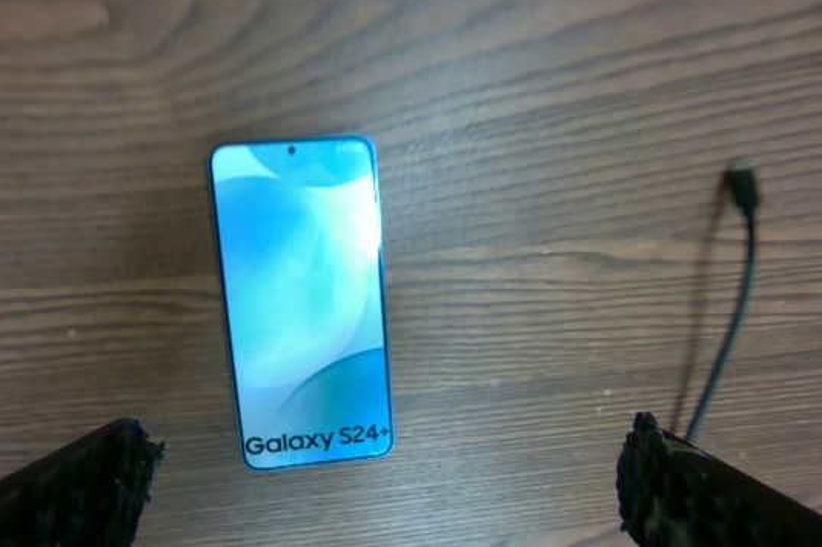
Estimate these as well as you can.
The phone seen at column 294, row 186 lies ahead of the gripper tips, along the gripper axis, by 14.8 centimetres.
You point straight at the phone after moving 4.4 centimetres to the left and 0.7 centimetres up.
